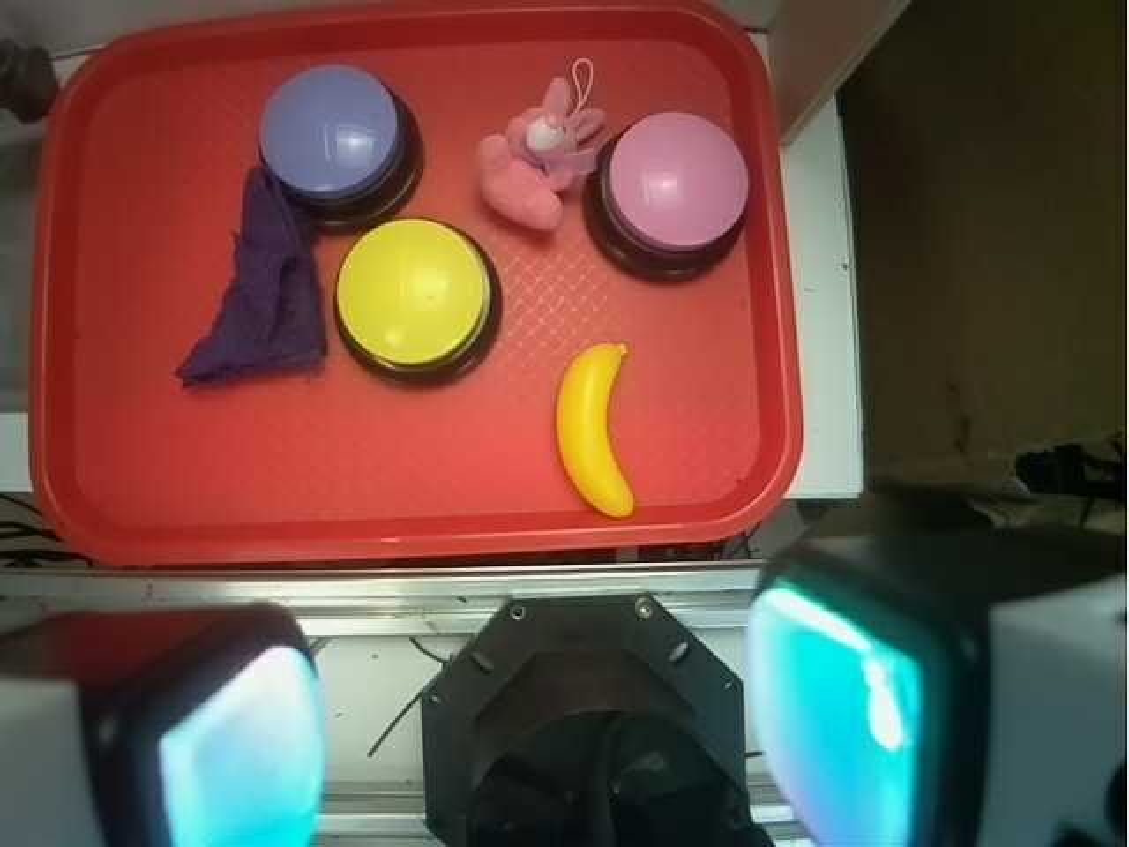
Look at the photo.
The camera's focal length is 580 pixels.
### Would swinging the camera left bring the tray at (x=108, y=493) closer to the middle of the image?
yes

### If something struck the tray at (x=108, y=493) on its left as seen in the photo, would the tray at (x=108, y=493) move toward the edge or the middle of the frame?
the middle

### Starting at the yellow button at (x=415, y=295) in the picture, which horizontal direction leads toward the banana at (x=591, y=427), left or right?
right

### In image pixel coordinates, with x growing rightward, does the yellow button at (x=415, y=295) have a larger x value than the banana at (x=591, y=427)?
no

